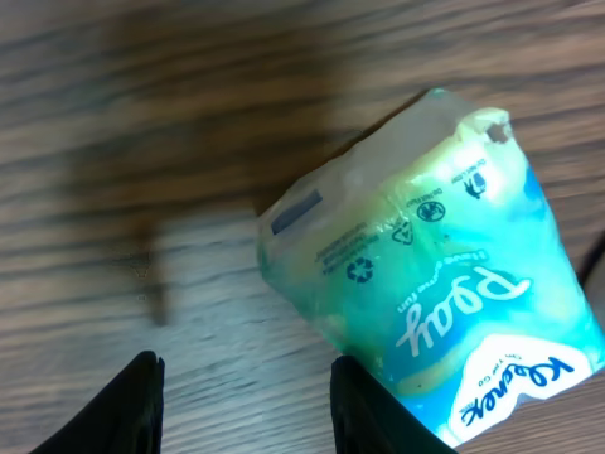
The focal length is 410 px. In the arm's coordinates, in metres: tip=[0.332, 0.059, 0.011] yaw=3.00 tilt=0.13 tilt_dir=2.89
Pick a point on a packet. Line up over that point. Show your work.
Packet: pixel (411, 257)
Going straight down, the gripper lands at: (249, 325)
Error right in the picture ~ 0.029 m
Error up in the picture ~ 0.032 m
Picture right, in the arm's axes = (cos(yaw), sin(yaw)) = (cos(3.00), sin(3.00)) = (-0.990, 0.141)
Picture up, in the arm's axes = (-sin(yaw), cos(yaw)) = (-0.141, -0.990)
Move = error right * picture right + error up * picture up = 0.029 * (-0.990, 0.141) + 0.032 * (-0.141, -0.990) = (-0.033, -0.028) m
Target = tip + move = (0.332, 0.059) + (-0.033, -0.028) = (0.299, 0.031) m
Distance to move = sqrt((-0.033)**2 + (-0.028)**2) = 0.043 m
Lined up before the move (within 0.02 m)? 0.043 >= 0.02, so no
